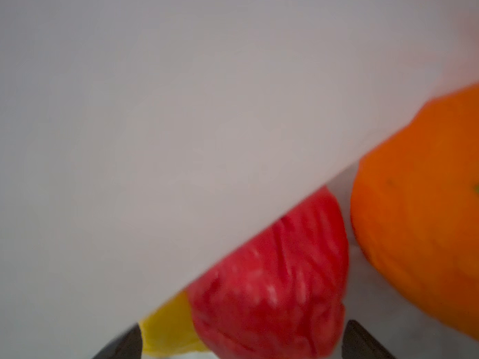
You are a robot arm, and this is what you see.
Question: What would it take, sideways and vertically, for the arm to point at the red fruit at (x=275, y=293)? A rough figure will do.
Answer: Right by 10 mm, up by 34 mm

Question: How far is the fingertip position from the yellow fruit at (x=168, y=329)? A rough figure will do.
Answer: 39 mm

